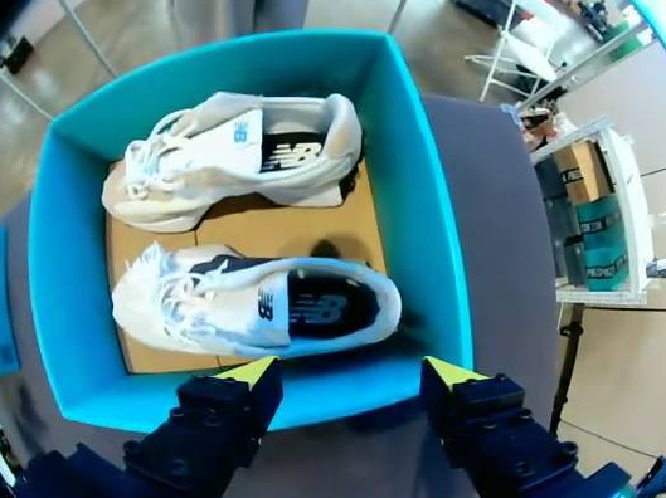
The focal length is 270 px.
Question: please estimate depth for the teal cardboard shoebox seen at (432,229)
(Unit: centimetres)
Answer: 18.4 centimetres

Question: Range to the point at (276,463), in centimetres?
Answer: 25.6 centimetres

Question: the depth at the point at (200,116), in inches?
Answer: 7.6 inches

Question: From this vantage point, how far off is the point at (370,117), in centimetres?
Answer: 26.4 centimetres

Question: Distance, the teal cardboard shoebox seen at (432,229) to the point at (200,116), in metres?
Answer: 0.217 metres

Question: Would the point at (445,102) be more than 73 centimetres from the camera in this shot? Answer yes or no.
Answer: no

